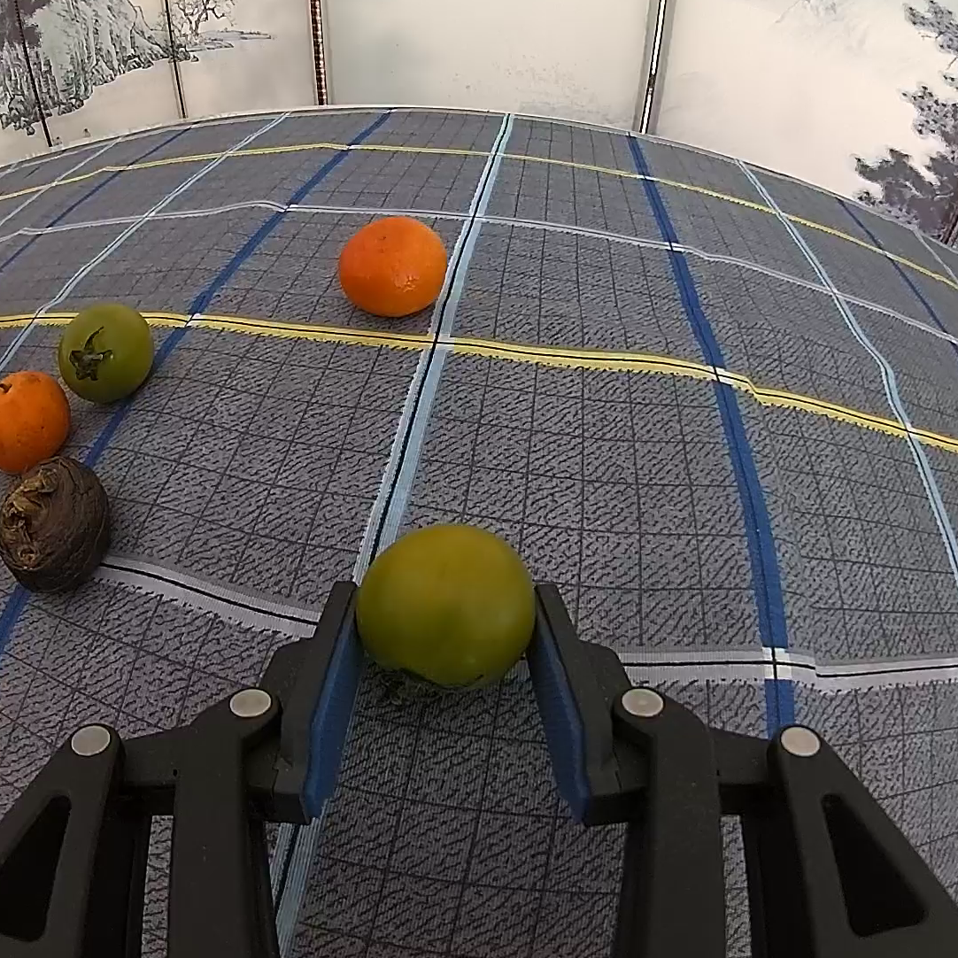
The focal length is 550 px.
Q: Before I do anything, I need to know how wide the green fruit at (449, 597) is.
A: 3 centimeters wide.
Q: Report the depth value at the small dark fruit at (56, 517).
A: About 12 centimeters from the camera.
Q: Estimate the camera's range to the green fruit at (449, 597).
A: That's 10 centimeters.
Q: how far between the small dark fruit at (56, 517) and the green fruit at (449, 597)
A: Around 11 centimeters, point to point.
